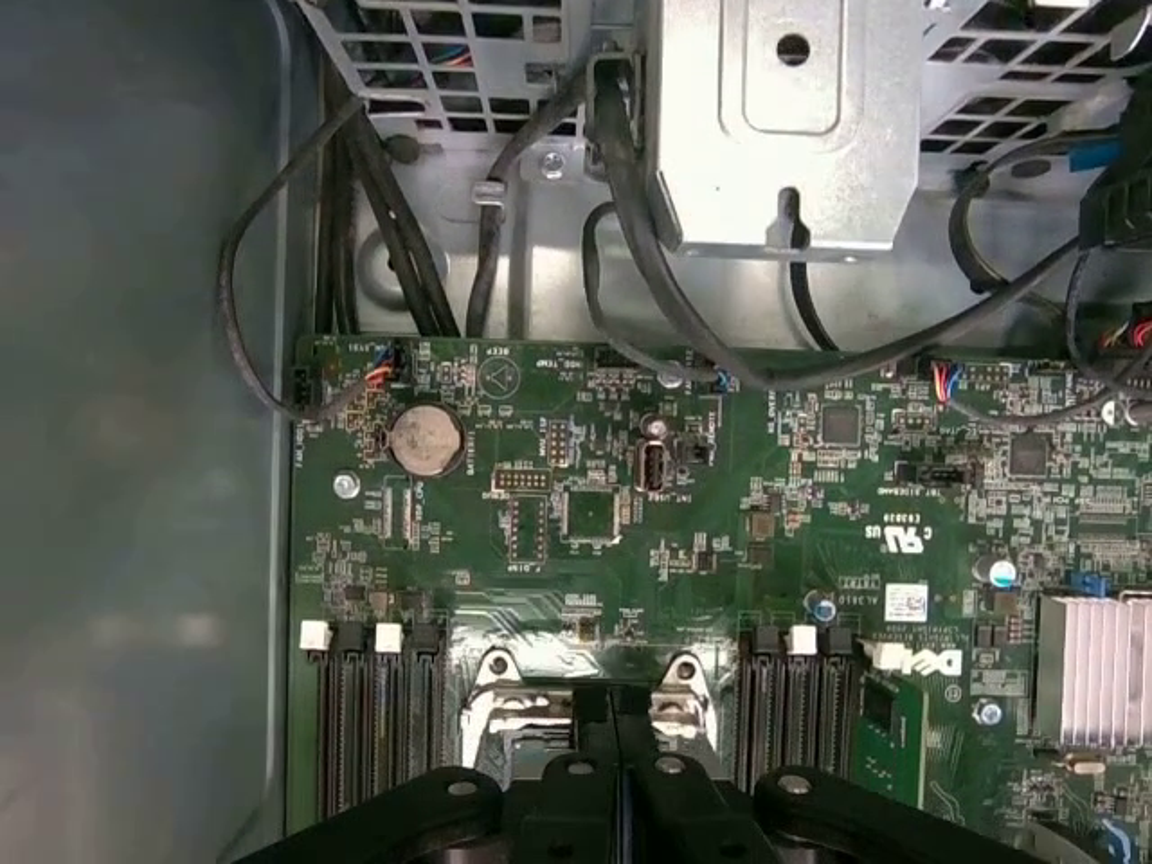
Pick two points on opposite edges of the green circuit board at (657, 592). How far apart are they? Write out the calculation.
Real size: about 22.4 cm
Edge pixels: (292, 581), (1035, 604)
Apparent size = sqrt((1035 - 292)^2 + (604 - 581)^2) = 743 px
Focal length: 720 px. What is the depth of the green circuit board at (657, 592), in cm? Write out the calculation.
Distance = focal length * real size / apparent size = 720 * 22.4 / 743 = 21.7 cm
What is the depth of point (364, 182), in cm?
21.5
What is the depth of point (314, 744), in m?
0.210
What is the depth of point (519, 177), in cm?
22.3
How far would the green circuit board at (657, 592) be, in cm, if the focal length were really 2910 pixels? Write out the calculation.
Distance = focal length * real size / apparent size = 2910 * 22.4 / 743 = 87.7 cm
